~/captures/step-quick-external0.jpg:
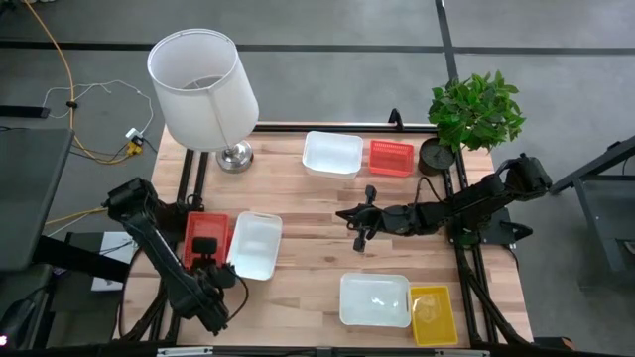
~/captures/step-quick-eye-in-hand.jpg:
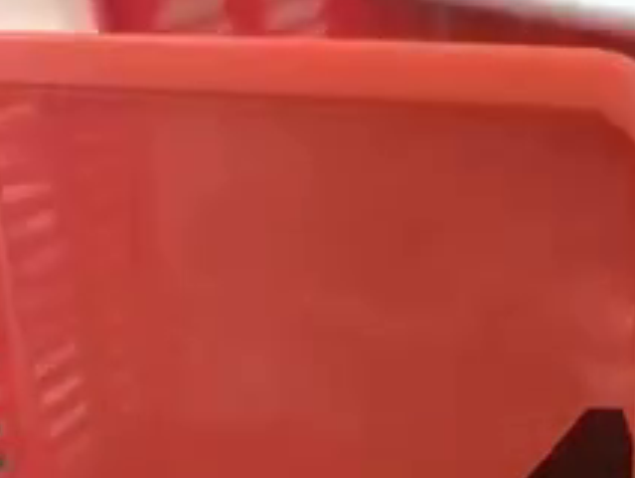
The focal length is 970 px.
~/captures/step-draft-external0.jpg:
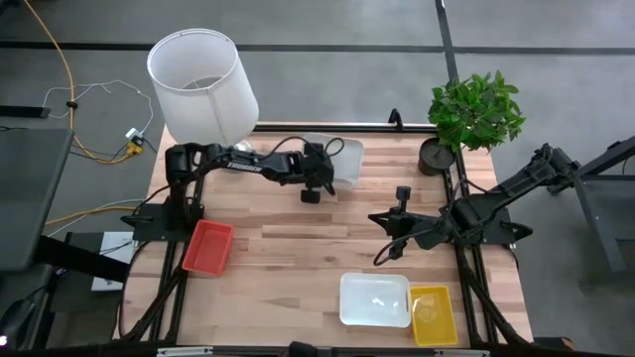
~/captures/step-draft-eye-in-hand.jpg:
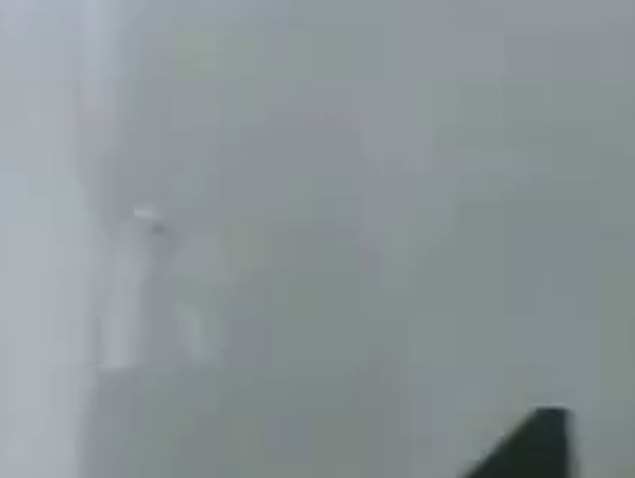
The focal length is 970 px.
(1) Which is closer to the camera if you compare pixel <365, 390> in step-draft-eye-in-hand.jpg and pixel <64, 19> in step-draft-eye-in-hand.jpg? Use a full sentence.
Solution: Pixel <365, 390> in step-draft-eye-in-hand.jpg and pixel <64, 19> in step-draft-eye-in-hand.jpg differ in depth, and the closer of them is pixel <365, 390> in step-draft-eye-in-hand.jpg.
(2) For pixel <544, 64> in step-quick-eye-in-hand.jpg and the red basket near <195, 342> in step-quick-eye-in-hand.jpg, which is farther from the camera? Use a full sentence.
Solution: Out of pixel <544, 64> in step-quick-eye-in-hand.jpg and the red basket near <195, 342> in step-quick-eye-in-hand.jpg, the one further from the camera is the red basket near <195, 342> in step-quick-eye-in-hand.jpg.
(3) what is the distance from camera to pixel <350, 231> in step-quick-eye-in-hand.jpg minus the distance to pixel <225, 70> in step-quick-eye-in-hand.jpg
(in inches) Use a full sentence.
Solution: The depth gap between pixel <225, 70> in step-quick-eye-in-hand.jpg and the farther pixel <350, 231> in step-quick-eye-in-hand.jpg is 3.4 in.
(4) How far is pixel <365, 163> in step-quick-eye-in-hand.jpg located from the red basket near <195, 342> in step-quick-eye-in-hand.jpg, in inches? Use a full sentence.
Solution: The actual distance between pixel <365, 163> in step-quick-eye-in-hand.jpg and the red basket near <195, 342> in step-quick-eye-in-hand.jpg is close to 2.1 in.
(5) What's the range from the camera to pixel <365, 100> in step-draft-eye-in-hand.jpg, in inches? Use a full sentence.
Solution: Pixel <365, 100> in step-draft-eye-in-hand.jpg lies at roughly 6.3 in from the camera.
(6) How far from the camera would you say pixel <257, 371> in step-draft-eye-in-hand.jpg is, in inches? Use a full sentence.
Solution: The distance from the camera to pixel <257, 371> in step-draft-eye-in-hand.jpg is 6.4 in.
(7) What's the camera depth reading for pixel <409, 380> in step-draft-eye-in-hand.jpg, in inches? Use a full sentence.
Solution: Relative to the camera, pixel <409, 380> in step-draft-eye-in-hand.jpg sits at a depth of 6.1 in.
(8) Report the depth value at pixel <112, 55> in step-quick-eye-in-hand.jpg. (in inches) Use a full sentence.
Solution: The range from the camera to pixel <112, 55> in step-quick-eye-in-hand.jpg is 3.9 in.
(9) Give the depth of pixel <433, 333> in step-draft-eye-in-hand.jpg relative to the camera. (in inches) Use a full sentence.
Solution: Relative to the camera, pixel <433, 333> in step-draft-eye-in-hand.jpg sits at a depth of 6.1 in.
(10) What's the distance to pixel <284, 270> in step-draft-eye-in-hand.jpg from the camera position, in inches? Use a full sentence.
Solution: The camera sees pixel <284, 270> in step-draft-eye-in-hand.jpg at a depth of 6.4 in.
